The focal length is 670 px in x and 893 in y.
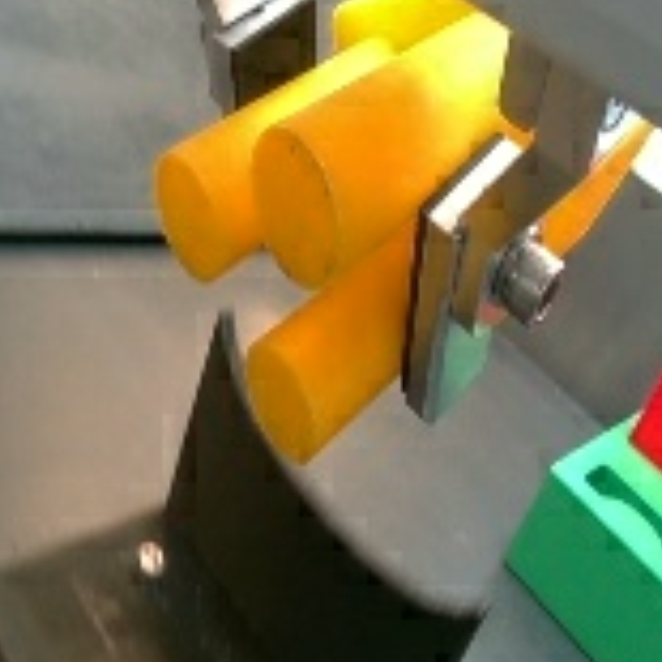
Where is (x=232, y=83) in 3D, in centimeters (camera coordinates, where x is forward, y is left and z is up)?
(14.6, 2.1, 3.9)

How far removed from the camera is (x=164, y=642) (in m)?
0.216

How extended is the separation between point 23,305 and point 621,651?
0.322 m

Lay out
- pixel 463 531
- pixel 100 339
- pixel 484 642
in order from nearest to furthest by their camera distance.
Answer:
pixel 484 642 < pixel 100 339 < pixel 463 531

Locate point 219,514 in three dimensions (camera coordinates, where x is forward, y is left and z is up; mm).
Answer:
(245, 41, -52)

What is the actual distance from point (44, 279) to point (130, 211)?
80 millimetres

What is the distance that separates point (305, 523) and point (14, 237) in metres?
0.236

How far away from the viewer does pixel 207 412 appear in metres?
0.245

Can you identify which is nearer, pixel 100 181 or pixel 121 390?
pixel 121 390

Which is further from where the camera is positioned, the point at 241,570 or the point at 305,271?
the point at 241,570

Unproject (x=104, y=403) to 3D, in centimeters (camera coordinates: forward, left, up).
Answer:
(30.3, 10.4, -2.5)

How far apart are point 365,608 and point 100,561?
0.311 ft

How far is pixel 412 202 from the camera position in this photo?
0.114m

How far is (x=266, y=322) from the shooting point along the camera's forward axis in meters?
0.433

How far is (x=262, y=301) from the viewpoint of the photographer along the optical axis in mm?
453

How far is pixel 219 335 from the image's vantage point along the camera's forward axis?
0.241 meters

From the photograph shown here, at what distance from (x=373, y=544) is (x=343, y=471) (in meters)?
0.042

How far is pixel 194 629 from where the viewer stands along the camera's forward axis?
22.6cm

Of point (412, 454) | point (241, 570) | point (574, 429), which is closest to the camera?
point (241, 570)

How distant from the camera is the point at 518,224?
107mm

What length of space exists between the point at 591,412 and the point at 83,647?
48.5 centimetres

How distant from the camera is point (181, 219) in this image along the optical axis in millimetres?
126
